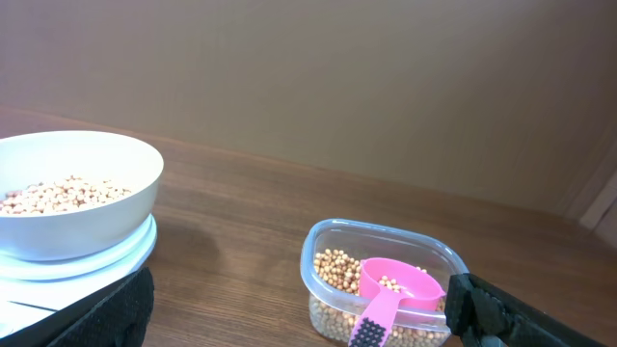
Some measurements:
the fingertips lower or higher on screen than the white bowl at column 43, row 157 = Lower.
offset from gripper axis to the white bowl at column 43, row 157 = 29 cm to the left and 5 cm down.
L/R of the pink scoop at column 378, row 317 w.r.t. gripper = Right.
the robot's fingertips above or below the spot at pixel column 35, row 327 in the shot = Above.
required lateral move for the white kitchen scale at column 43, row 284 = Left.
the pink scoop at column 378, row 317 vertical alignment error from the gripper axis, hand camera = 11 cm down.
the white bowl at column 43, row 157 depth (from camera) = 34 cm.
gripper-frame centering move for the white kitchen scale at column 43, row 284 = 22 cm to the left and 12 cm down.
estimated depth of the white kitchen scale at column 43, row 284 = 26 cm.
